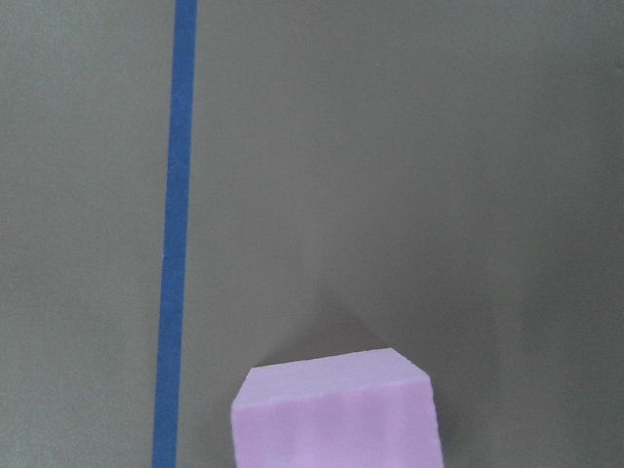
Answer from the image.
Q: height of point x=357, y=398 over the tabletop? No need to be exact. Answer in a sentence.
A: It's 61 millimetres up.
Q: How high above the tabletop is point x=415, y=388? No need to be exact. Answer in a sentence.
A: Its height is 61 millimetres.
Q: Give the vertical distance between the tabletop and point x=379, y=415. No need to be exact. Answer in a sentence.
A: Its height is 62 millimetres.
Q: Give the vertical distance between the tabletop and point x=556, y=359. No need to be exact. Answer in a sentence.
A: Its height is 0 millimetres.
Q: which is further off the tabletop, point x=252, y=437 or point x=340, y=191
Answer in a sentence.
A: It's point x=252, y=437.
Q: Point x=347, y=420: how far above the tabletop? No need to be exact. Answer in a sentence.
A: Its height is 62 millimetres.
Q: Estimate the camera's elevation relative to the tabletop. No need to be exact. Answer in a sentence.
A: The camera is at 204 millimetres.
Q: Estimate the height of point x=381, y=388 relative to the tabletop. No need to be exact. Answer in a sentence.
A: It's 61 millimetres up.
